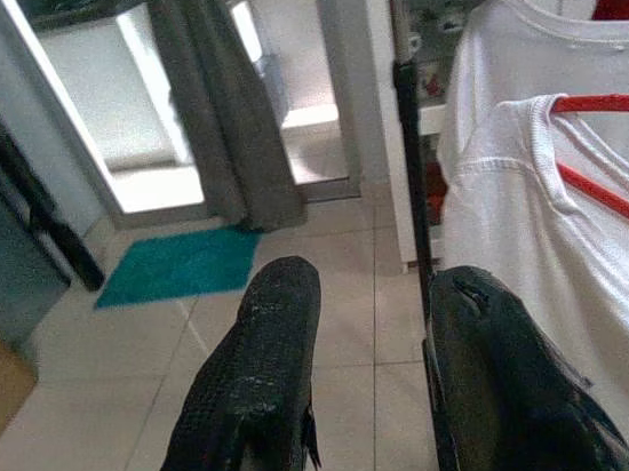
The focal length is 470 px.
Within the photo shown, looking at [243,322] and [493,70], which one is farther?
[493,70]

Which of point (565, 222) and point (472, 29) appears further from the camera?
point (472, 29)

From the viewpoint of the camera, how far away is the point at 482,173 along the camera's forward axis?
0.33 metres

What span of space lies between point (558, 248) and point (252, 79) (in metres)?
1.08

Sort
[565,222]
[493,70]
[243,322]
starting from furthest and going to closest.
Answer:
[493,70]
[565,222]
[243,322]

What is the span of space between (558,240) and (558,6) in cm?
76.4

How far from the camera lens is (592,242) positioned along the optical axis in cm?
26.8

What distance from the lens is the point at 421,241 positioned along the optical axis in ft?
2.16

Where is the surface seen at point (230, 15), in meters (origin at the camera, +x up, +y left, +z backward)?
(0.540, 0.205, -1.158)

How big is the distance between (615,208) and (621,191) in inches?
0.81

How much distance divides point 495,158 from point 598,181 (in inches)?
2.71

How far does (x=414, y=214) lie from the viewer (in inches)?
24.97

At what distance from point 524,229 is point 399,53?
287 mm

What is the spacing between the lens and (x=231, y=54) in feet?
3.91

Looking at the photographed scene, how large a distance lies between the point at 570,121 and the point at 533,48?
0.23 m

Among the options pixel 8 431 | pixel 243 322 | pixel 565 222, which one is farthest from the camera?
pixel 8 431

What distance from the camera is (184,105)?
126.8 cm

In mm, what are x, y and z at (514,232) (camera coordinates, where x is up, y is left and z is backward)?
(2, -137, -311)

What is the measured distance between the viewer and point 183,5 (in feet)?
3.75

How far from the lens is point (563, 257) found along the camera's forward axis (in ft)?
0.92

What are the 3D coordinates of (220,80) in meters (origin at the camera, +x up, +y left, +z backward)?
(0.400, 0.242, -1.217)

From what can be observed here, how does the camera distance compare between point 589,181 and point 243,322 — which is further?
point 589,181

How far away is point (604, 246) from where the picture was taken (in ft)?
0.87
